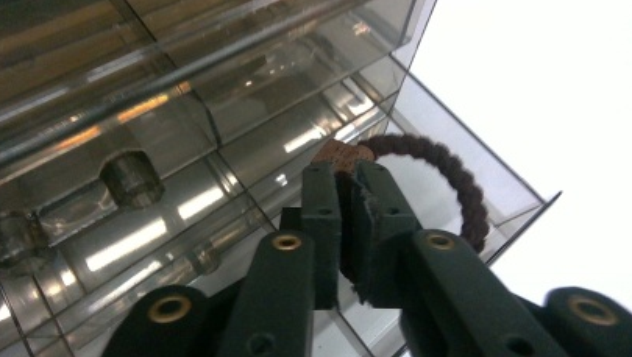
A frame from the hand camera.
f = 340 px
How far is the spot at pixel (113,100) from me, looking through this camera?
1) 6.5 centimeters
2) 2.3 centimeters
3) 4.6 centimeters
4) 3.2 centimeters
1
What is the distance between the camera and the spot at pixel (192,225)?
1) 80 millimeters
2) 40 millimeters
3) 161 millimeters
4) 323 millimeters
3
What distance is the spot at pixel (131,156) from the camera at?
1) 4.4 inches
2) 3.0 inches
2
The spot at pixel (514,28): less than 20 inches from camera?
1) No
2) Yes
2
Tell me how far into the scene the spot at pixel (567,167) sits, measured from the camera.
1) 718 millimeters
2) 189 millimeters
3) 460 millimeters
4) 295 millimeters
2
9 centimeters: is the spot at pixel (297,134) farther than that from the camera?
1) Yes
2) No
1
